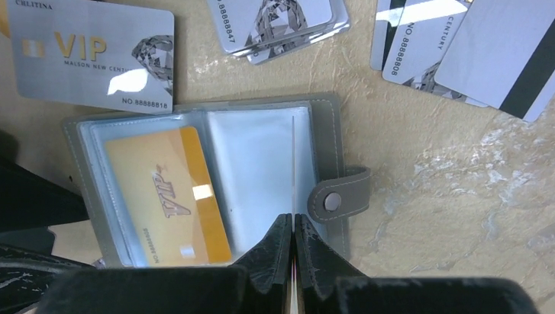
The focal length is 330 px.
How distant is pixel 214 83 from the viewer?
186 mm

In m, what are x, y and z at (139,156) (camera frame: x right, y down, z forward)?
(-0.078, 0.000, 0.194)

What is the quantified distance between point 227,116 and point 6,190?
130mm

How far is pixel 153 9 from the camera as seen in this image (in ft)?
0.58

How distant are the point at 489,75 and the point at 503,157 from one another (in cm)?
4.3

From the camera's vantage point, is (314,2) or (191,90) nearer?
(314,2)

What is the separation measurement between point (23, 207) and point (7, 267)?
0.05 m

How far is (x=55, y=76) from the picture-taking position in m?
0.19

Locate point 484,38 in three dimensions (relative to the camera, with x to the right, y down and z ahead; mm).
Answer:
(95, -55, 147)

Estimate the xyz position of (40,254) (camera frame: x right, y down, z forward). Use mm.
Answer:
(-117, 49, 168)

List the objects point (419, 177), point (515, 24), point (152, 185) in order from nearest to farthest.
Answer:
point (515, 24) < point (419, 177) < point (152, 185)

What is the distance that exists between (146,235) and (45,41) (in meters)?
0.12

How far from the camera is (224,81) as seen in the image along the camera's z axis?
184 millimetres

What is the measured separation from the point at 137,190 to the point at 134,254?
45 millimetres

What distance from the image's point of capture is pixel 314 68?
6.72 inches

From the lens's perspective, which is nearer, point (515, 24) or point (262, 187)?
point (515, 24)

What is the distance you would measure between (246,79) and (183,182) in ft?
0.22

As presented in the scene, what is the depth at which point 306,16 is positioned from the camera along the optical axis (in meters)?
0.15

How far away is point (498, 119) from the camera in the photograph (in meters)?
0.16

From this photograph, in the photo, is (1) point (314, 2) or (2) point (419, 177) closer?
(1) point (314, 2)

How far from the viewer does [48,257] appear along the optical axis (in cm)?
17.1

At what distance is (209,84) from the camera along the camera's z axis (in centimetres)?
18.6

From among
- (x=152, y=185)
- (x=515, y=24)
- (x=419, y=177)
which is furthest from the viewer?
(x=152, y=185)
